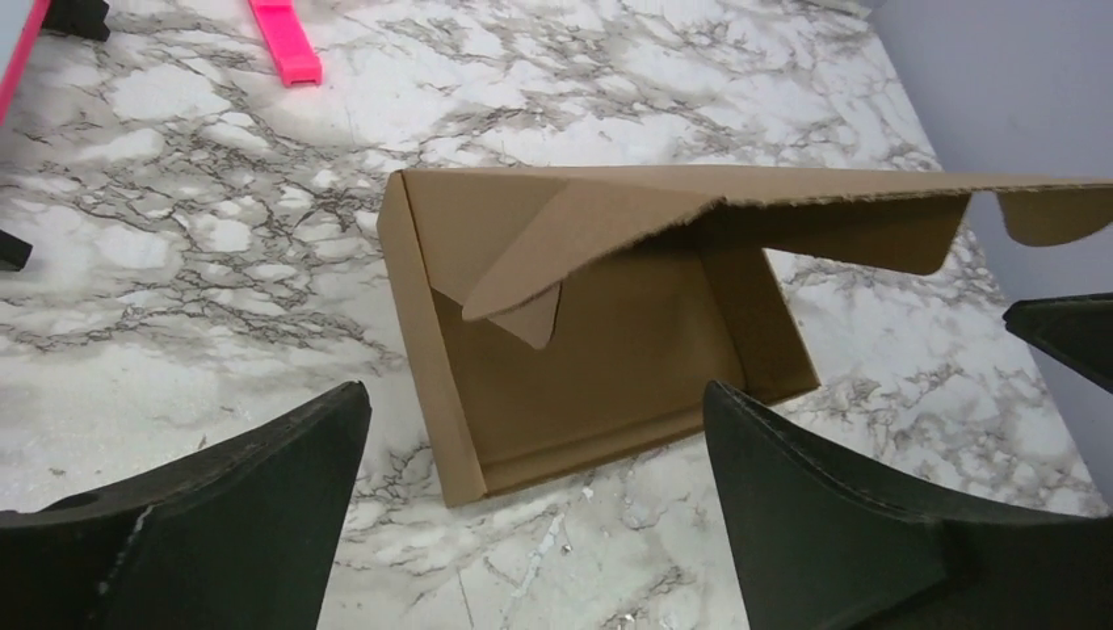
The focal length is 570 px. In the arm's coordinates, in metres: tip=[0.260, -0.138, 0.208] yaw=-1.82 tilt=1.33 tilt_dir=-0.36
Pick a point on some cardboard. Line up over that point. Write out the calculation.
Cardboard: at (589, 298)
Spot straight below the gripper: (396, 493)
Offset right in the image ~ 0.121 m
Offset up in the image ~ 0.142 m
Image right, in the arm's axes = (cos(yaw), sin(yaw)) = (cos(-1.82), sin(-1.82)) = (-0.247, -0.969)
Image up, in the arm's axes = (-sin(yaw), cos(yaw)) = (0.969, -0.247)
Move = offset right * image right + offset up * image up = 0.121 * (-0.247, -0.969) + 0.142 * (0.969, -0.247) = (0.108, -0.152) m
Target = tip + move = (0.260, -0.138) + (0.108, -0.152) = (0.368, -0.290) m
Distance to move = sqrt(0.108**2 + (-0.152)**2) = 0.186 m
Lined up to begin with (within 0.02 m)? 0.186 >= 0.02, so no
